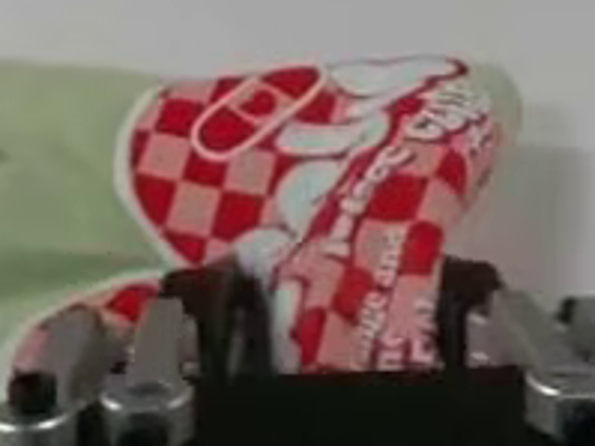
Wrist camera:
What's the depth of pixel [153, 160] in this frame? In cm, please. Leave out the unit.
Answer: 26.0
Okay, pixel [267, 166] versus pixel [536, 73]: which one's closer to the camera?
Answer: pixel [267, 166]
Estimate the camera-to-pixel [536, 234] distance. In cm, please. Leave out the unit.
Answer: 25.3
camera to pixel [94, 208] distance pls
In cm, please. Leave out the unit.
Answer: 26.9
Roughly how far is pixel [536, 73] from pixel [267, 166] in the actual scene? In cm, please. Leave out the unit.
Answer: 11.2
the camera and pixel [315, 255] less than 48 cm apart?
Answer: yes
